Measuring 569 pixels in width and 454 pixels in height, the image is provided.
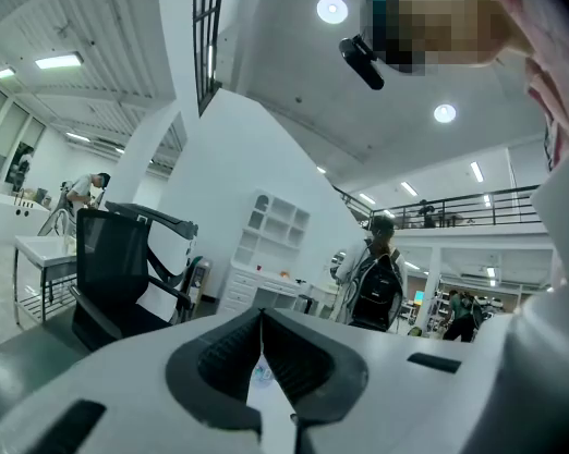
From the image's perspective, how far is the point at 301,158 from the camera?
9.532 feet

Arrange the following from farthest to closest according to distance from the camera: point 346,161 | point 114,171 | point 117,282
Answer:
point 346,161, point 114,171, point 117,282

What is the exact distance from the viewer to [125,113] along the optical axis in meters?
1.674

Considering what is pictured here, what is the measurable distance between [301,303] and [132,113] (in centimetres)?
429.3

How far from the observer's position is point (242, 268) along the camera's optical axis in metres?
1.943

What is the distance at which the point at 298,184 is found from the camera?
2.820 meters

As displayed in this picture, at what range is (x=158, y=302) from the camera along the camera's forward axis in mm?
856

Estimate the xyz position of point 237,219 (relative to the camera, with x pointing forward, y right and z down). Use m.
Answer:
(2.373, -0.704, -0.116)

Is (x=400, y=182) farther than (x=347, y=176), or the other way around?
(x=347, y=176)

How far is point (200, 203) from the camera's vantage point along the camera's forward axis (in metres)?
2.181

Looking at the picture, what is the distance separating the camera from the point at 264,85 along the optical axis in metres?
4.313

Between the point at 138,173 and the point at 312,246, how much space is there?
267.9 cm

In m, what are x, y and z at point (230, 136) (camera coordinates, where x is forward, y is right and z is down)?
(2.410, -0.855, -1.510)

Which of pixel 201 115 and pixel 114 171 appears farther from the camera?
pixel 201 115

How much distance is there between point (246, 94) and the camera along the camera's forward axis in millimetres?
4763

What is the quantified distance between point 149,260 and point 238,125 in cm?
256.3

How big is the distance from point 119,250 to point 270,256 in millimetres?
1997

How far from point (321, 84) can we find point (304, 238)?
452.7 cm

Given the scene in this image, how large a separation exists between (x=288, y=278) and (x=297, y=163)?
197.7 cm

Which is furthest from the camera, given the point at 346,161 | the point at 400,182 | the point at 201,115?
the point at 346,161

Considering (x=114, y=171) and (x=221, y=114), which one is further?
(x=221, y=114)

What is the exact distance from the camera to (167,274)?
92.9 cm

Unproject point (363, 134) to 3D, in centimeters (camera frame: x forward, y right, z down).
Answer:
(521.5, 286.9, -323.8)
